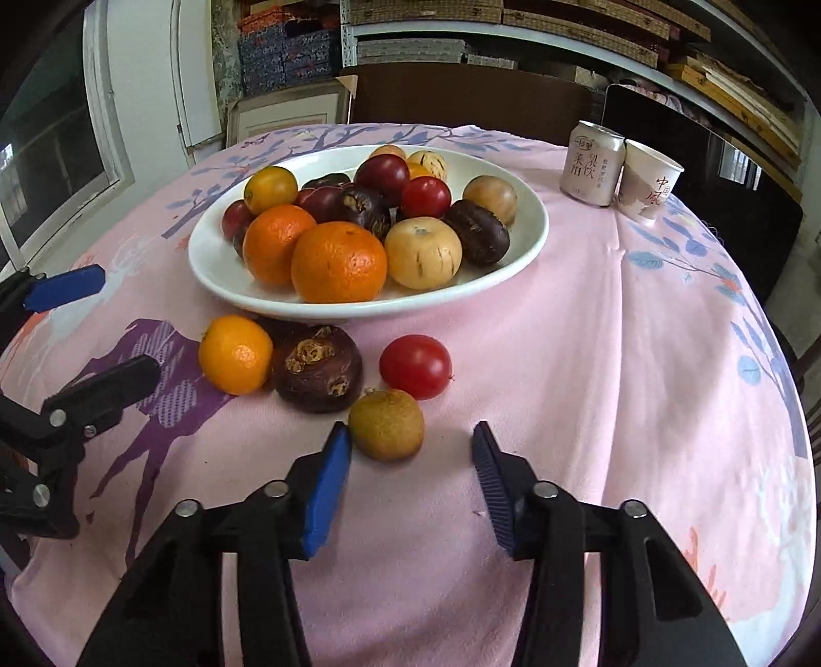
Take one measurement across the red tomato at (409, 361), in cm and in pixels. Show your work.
Real span ~ 3.0 cm
Opposite edges: (384, 349), (450, 381)
Span in pixels = sqrt((450 - 384)**2 + (381 - 349)**2) = 73 px
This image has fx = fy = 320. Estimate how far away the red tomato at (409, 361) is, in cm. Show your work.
Depth = focal length * real span / span in pixels = 320 * 3.0 / 73 = 13.2 cm
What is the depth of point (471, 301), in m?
0.176
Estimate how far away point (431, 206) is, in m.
0.162
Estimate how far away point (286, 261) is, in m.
0.148
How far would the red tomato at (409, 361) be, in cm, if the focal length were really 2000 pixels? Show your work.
Depth = focal length * real span / span in pixels = 2000 * 3.0 / 73 = 82.2 cm
